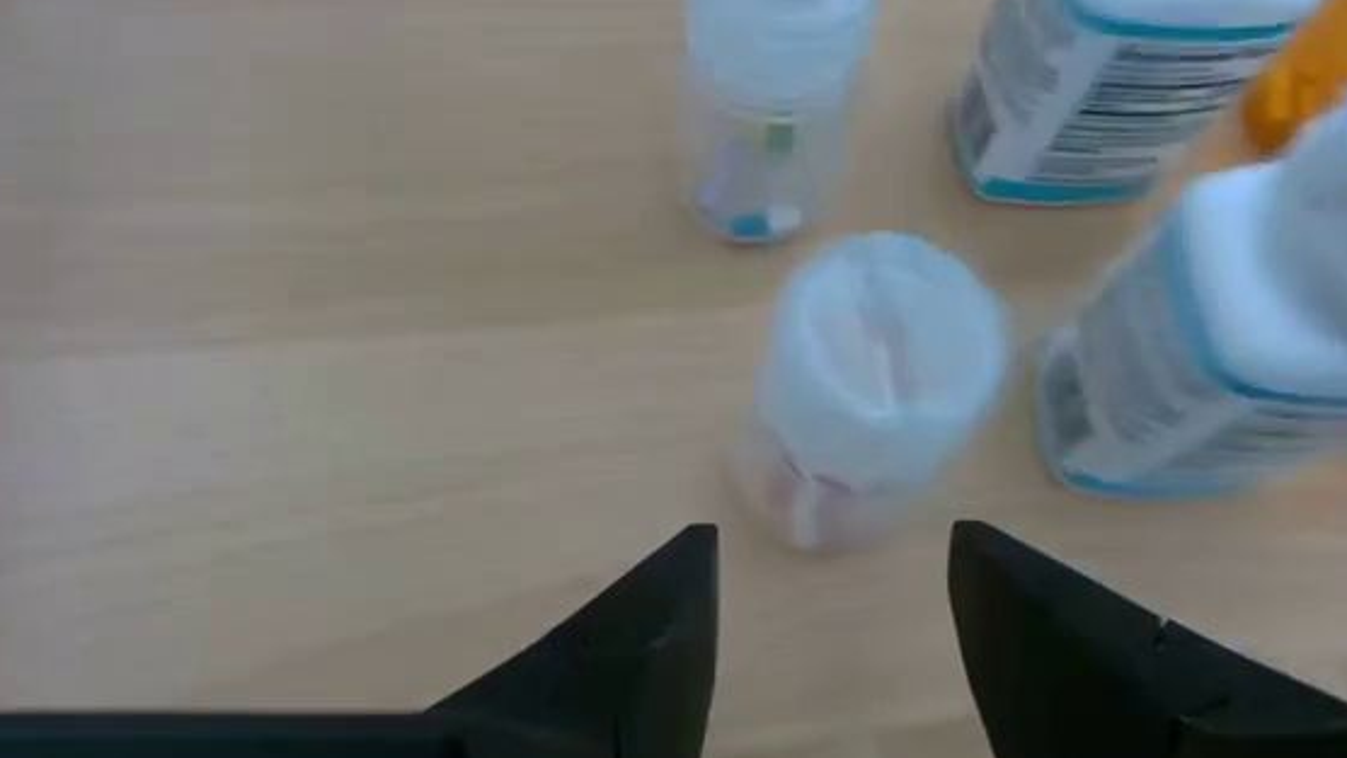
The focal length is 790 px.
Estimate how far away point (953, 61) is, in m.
0.203
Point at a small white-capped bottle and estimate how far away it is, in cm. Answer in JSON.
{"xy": [778, 30], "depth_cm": 12.5}
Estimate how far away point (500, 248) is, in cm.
16.9
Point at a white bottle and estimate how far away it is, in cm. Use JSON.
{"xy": [1311, 308], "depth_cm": 10.5}
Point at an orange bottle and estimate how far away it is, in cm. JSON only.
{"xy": [1338, 42], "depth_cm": 18.5}
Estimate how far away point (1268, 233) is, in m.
0.109
